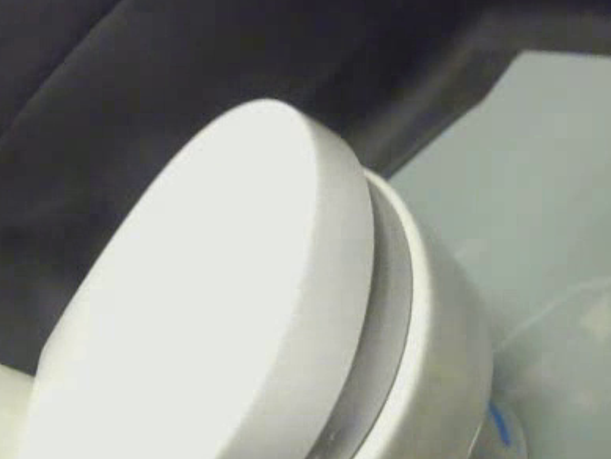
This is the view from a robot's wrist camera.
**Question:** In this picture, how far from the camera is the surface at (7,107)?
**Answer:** 0.739 m.

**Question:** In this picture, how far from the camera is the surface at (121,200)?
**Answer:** 0.927 m.

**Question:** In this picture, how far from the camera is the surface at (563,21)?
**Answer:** 0.859 m.

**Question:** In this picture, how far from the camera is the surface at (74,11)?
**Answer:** 0.701 m.

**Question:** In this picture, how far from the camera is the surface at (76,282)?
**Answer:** 0.979 m.

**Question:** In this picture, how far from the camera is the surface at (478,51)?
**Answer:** 0.980 m.

